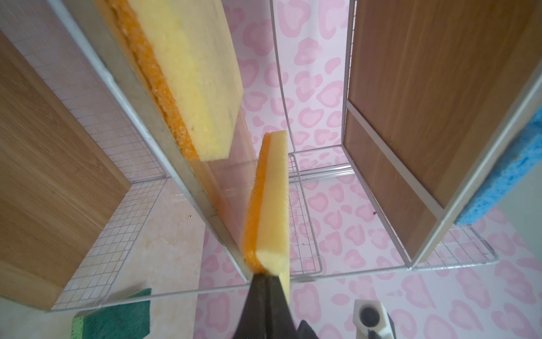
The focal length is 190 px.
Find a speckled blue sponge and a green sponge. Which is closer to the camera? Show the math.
Speckled blue sponge: pixel (482, 200), depth ≈ 12.0 cm
Green sponge: pixel (121, 321), depth ≈ 29.0 cm
Comparison: 12.0 < 29.0
Closer to the camera: speckled blue sponge
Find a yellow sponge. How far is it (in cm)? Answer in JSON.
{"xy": [177, 36], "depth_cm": 6.8}
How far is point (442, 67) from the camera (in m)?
0.118
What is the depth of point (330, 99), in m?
0.500
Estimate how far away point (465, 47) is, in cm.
10.3
